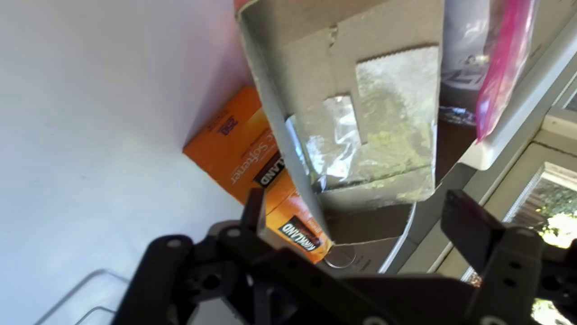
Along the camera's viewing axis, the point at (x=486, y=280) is 8.5 centimeters out.
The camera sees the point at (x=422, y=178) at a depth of 28.3 centimeters.
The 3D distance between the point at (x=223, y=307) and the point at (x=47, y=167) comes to 29.0 centimeters.
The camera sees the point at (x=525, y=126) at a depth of 80.3 centimeters.
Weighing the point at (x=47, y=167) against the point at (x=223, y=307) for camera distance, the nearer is the point at (x=47, y=167).
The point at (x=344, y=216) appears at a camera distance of 31.6 centimeters.
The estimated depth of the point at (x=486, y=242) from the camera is 12.6 centimeters.
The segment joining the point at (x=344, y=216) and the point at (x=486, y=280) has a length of 23.2 centimeters.
